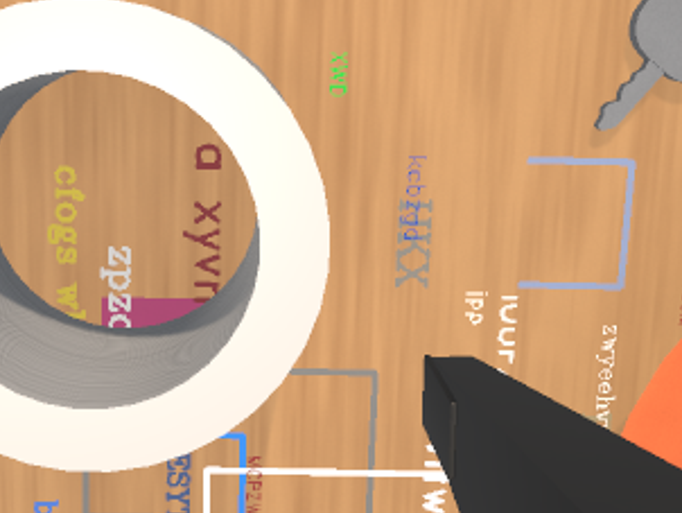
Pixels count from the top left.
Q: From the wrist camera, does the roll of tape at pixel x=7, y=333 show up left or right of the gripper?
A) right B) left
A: B) left
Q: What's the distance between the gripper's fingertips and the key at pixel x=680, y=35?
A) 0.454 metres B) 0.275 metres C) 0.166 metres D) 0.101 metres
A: C) 0.166 metres
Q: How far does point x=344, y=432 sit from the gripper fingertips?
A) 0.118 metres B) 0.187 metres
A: A) 0.118 metres
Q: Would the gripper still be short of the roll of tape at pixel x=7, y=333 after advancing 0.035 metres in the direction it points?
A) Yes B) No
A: A) Yes
